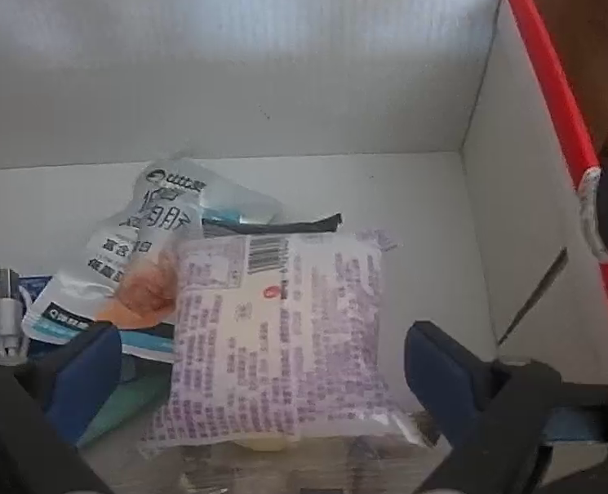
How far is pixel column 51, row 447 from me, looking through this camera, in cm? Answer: I'd say 6.6 cm.
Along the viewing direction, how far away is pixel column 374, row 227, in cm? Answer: I'd say 26.9 cm.
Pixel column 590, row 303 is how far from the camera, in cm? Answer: Depth: 15.5 cm.
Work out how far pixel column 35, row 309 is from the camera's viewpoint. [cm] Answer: Its depth is about 21.1 cm.
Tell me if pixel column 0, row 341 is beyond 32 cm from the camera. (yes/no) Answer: No
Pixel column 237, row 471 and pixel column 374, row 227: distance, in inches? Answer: ~5.3 in
